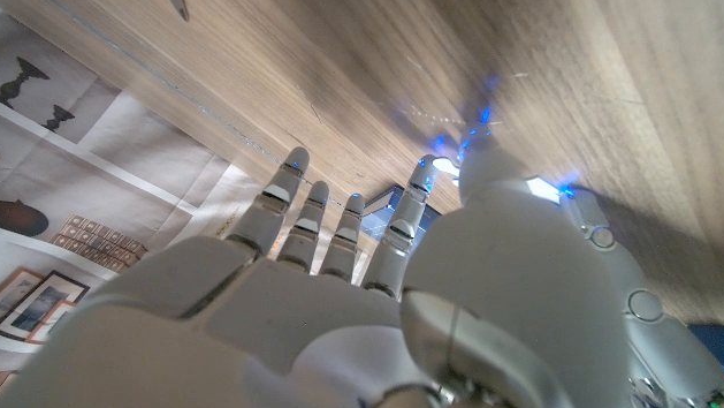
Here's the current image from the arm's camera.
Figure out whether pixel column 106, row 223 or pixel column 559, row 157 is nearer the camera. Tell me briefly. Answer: The nearer one is pixel column 559, row 157.
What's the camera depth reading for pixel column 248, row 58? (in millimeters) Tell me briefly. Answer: Around 196 millimeters.
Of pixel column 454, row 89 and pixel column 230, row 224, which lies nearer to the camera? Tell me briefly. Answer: Pixel column 454, row 89 is the nearer one.
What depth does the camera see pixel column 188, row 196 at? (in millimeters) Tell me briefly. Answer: Pixel column 188, row 196 sits about 563 millimeters away.
